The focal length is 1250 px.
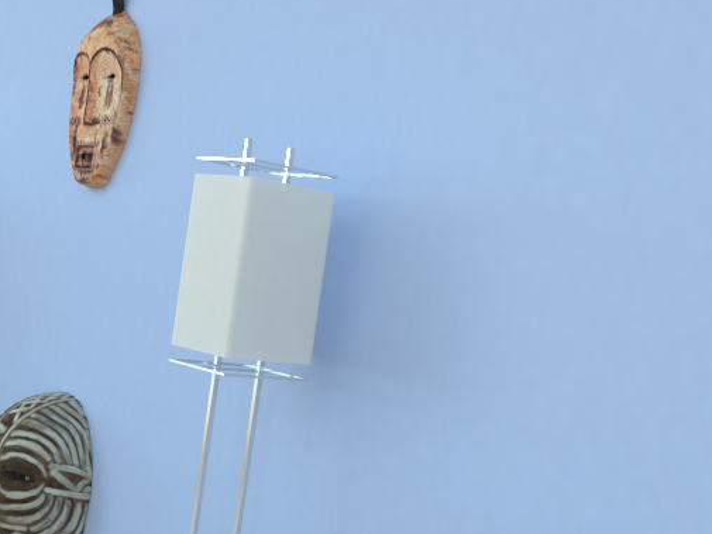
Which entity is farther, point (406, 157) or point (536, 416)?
point (406, 157)

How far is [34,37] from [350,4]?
1334 millimetres

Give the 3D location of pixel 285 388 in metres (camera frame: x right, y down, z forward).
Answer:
(-0.13, 0.23, 2.34)

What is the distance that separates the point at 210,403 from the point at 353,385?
0.25 m

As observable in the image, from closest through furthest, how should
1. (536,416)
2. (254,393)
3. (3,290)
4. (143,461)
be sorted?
(536,416) → (254,393) → (143,461) → (3,290)

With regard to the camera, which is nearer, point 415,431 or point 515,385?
point 515,385

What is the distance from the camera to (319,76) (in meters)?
2.37

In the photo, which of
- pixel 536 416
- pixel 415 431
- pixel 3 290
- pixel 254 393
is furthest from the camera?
pixel 3 290

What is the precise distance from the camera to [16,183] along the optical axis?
3339mm

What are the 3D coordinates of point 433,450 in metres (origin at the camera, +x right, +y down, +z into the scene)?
(0.13, 0.30, 2.02)

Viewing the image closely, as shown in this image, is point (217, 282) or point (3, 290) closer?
point (217, 282)

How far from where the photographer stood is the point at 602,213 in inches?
71.0

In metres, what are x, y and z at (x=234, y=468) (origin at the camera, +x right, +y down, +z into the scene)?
(-0.24, 0.39, 2.43)

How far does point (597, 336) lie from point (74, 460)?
1.48 m

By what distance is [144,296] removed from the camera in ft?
9.09

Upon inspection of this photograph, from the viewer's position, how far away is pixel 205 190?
85.0 inches

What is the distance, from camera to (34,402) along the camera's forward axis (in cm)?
293

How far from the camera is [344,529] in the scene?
7.09ft

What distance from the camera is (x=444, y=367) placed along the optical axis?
2017mm

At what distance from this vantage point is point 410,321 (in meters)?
2.09

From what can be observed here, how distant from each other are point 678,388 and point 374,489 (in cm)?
64

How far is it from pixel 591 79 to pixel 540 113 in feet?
0.34

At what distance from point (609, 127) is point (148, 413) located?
1.31 m
